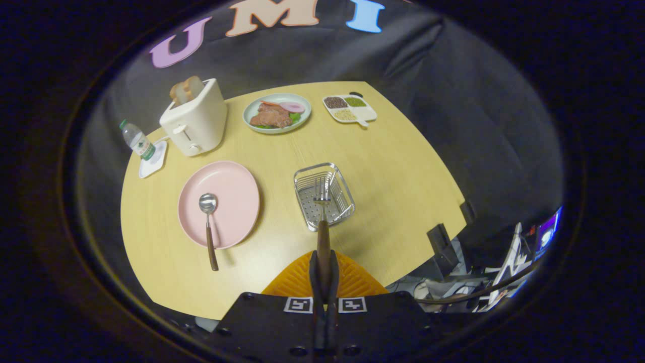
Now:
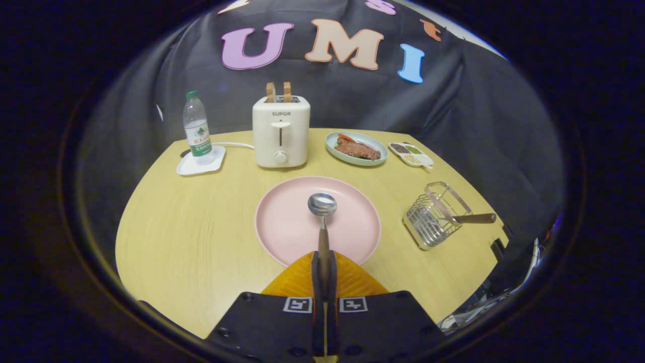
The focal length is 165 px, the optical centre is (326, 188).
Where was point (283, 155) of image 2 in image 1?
[194, 147]
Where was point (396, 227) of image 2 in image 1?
[288, 204]
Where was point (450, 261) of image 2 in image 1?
[347, 245]
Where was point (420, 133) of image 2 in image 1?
[383, 78]
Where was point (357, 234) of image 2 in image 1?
[245, 212]
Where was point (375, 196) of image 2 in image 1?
[277, 169]
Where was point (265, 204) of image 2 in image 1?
[186, 193]
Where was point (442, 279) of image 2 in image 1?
hidden
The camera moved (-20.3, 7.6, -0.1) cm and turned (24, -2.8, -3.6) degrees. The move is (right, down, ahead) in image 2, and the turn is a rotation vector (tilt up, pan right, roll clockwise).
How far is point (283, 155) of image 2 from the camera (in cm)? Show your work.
Match in image 1: (194, 147)
Lens distortion: too large to triangulate
Depth by eye ≈ 32.5 cm
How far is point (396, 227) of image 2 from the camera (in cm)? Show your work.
Match in image 1: (288, 204)
Lens distortion: too large to triangulate
Depth by eye ≈ 29.1 cm
